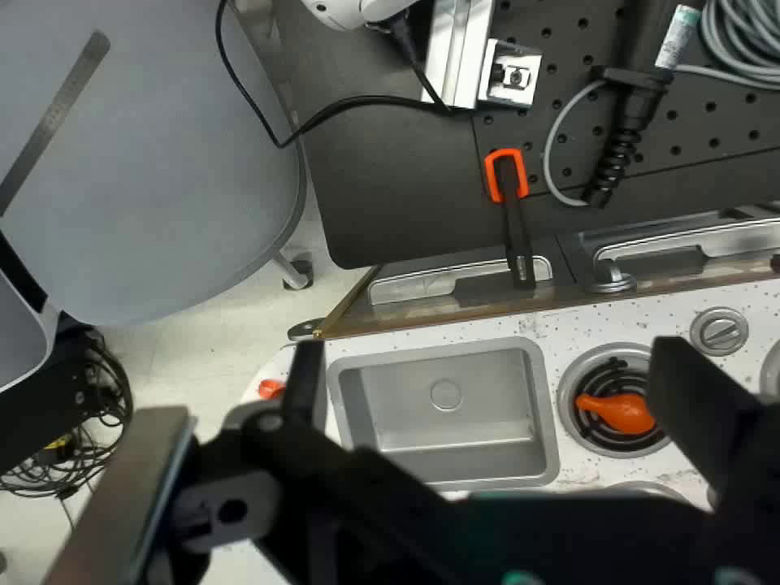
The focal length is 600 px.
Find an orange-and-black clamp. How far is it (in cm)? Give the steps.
Position in the image: (504, 163)
Edges: (500, 150), (532, 288)
Apparent size = sqrt((532 - 500)^2 + (288 - 150)^2) = 142 px
Actual size: about 10.7 cm
Depth = focal length * actual size / apparent size = 600 * 10.7 / 142 = 45.2 cm
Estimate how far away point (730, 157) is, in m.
0.424
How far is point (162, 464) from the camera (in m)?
0.099
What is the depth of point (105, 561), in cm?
8.0
